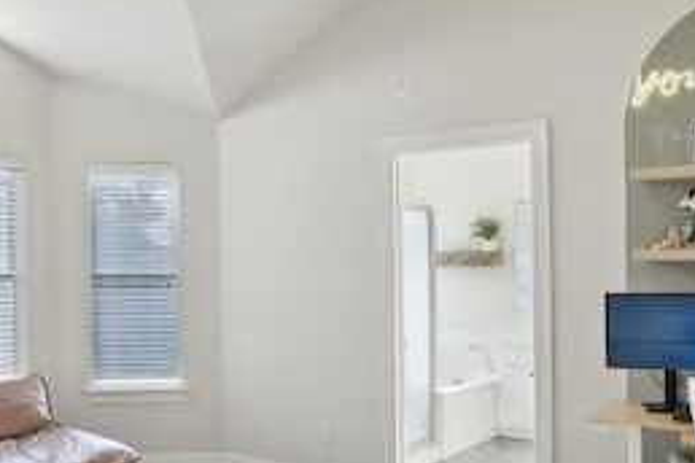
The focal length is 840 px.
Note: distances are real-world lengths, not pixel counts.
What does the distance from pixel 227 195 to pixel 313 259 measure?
798 millimetres

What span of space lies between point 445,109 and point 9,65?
2.78 meters

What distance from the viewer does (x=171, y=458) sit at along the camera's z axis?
5.52 meters

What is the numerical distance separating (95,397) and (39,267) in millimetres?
952

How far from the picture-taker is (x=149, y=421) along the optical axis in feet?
18.1

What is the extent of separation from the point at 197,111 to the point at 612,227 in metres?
2.73

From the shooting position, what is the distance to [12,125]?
5.28 metres

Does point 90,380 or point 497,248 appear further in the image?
point 497,248

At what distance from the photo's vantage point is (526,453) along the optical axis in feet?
21.1

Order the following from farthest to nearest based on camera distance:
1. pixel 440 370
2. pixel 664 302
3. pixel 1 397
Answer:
pixel 440 370, pixel 1 397, pixel 664 302

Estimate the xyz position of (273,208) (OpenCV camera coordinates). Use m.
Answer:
(-0.50, -0.14, 5.44)

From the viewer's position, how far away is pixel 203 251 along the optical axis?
563cm

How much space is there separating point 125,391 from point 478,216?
132 inches

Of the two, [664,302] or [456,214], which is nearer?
[664,302]

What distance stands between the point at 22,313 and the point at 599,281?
3.51 meters

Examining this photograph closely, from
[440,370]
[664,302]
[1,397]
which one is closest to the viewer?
[664,302]

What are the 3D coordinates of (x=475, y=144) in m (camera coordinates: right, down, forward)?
(0.68, -0.47, 4.76)

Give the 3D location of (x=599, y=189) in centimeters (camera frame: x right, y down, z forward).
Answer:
(124, -20, 440)

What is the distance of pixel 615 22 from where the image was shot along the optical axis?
440 centimetres

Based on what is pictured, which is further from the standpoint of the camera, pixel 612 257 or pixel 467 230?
pixel 467 230

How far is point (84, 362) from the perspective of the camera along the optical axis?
18.0 ft

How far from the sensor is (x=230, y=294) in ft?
18.3

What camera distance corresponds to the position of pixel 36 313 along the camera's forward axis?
536 centimetres
